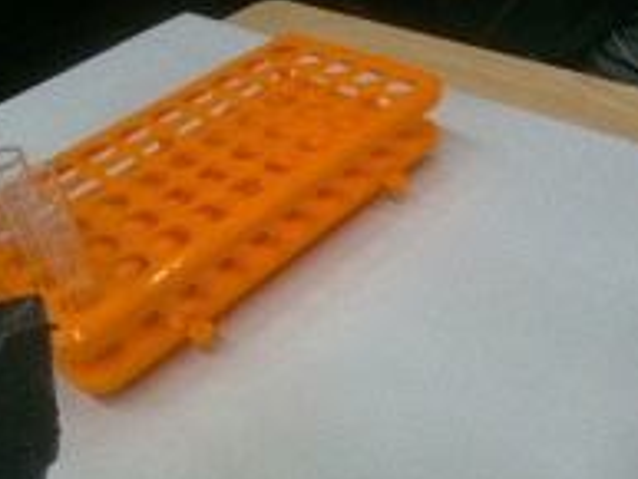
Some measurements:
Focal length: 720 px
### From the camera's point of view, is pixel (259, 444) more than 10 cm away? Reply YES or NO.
YES.

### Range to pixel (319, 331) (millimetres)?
About 319 mm.

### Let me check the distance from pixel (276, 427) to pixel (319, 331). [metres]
About 0.053 m.

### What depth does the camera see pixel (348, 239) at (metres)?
About 0.367 m.

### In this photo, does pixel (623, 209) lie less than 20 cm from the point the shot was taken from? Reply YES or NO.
NO.

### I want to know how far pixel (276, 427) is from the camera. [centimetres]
About 28.1 cm.

